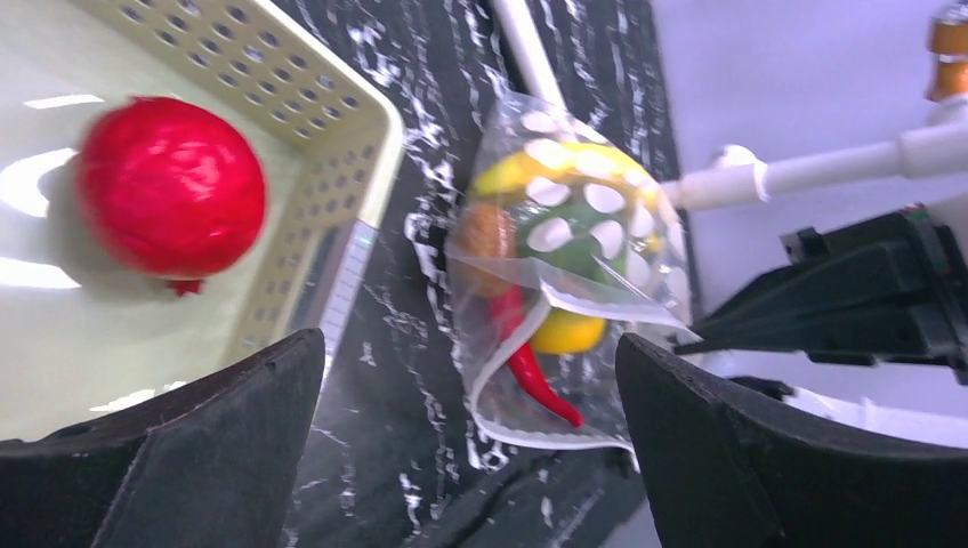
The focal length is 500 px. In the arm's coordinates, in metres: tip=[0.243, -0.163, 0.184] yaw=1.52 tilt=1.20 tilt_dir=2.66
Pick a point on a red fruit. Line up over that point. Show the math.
Red fruit: pixel (169, 171)
Where the gripper would land: (239, 339)
Offset right in the image ≈ -0.055 m
Offset up in the image ≈ 0.063 m
Image right, in the arm's axes = (cos(yaw), sin(yaw)) = (cos(1.52), sin(1.52)) = (0.051, 0.999)
Image up, in the arm's axes = (-sin(yaw), cos(yaw)) = (-0.999, 0.051)
Move = offset right × image right + offset up × image up = -0.055 × (0.051, 0.999) + 0.063 × (-0.999, 0.051) = (-0.066, -0.052) m
Goal = tip + move = (0.243, -0.163) + (-0.066, -0.052) = (0.177, -0.215) m
Distance to move = √((-0.066)² + (-0.052)²) = 0.084 m
Lined up already (within 0.02 m)? 0.084 ≥ 0.02, so no
